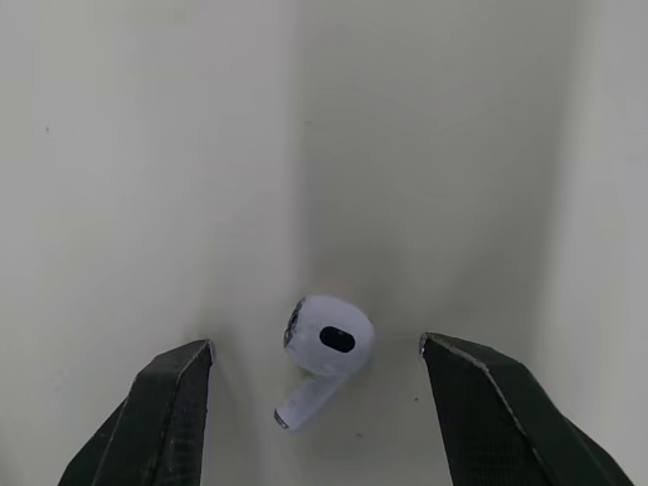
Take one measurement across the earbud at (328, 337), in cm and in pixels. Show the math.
Real size ≈ 2.4 cm
Edges: (320, 409), (333, 298)
Apparent size = sqrt((333 - 320)^2 + (409 - 298)^2) = 112 px
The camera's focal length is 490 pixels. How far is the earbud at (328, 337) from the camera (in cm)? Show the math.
Depth = focal length * real size / apparent size = 490 * 2.4 / 112 = 10.5 cm
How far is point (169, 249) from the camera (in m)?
0.10
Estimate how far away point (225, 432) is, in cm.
10.7
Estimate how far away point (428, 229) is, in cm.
9.5
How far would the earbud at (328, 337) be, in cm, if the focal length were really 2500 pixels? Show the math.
Depth = focal length * real size / apparent size = 2500 * 2.4 / 112 = 53.6 cm
